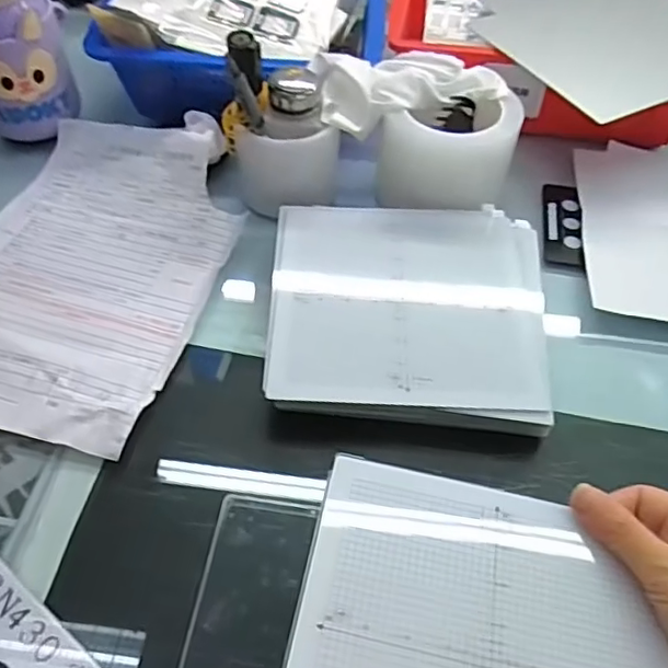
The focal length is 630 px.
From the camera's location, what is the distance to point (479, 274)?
18.59 inches

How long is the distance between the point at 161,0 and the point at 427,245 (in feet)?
1.181

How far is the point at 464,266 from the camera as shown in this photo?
0.477 meters

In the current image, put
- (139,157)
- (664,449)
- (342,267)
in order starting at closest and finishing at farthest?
(664,449) < (342,267) < (139,157)

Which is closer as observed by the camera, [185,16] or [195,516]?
[195,516]

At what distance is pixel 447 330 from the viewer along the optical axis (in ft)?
1.418

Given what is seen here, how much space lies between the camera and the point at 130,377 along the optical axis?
0.431 metres

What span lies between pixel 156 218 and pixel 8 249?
0.119m

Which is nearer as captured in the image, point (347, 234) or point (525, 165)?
point (347, 234)

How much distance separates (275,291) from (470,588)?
0.239m

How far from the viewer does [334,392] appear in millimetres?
403

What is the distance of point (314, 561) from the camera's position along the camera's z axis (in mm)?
308

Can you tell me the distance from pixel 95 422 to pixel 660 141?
0.566m

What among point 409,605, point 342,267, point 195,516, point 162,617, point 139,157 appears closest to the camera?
point 409,605

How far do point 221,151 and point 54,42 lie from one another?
179mm

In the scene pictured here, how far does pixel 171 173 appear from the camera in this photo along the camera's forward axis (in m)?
0.547

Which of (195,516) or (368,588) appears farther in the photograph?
(195,516)

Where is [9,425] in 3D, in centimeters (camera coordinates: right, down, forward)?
(-20.9, 5.9, 40.5)

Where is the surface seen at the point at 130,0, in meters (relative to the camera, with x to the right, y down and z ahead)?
(-0.192, -0.315, 0.594)

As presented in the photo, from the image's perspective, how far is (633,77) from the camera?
677 millimetres

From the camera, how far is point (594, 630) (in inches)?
11.73

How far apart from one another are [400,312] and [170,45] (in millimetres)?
326

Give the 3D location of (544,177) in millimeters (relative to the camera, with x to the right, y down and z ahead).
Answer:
(196, -145, 586)
